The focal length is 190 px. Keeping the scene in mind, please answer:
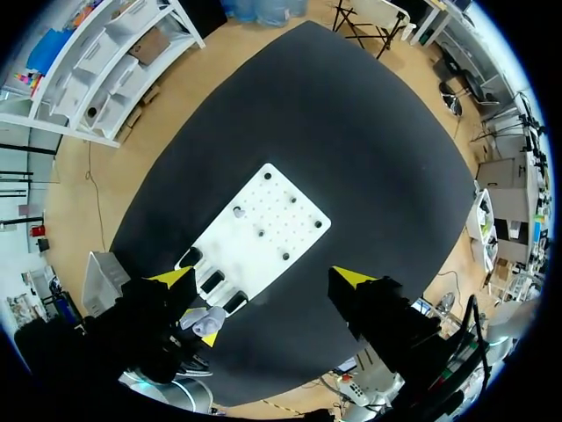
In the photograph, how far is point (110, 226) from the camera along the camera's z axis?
1248mm

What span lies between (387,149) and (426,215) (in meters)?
0.169

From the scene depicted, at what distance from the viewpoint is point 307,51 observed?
30.8cm

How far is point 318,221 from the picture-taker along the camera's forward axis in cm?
31.5

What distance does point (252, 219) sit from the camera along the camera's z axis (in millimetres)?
326

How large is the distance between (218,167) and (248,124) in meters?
0.100

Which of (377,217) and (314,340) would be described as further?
(314,340)

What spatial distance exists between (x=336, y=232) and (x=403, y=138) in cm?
24.8

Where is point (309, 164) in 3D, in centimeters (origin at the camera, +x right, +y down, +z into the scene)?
(7.0, -7.1, 31.9)

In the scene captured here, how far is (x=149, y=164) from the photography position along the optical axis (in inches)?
46.22

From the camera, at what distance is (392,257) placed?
1.006ft

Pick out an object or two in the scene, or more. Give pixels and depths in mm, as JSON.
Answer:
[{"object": "case", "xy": [204, 324], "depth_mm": 182}, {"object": "board", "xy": [264, 224], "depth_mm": 324}]

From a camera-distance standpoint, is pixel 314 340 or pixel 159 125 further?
pixel 159 125

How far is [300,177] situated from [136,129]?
61.72 inches

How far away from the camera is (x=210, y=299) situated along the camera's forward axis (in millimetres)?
340

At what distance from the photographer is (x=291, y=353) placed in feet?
1.096

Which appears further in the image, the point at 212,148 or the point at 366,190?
the point at 212,148

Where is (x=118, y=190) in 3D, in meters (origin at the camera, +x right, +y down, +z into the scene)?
(-1.321, -0.129, 1.219)
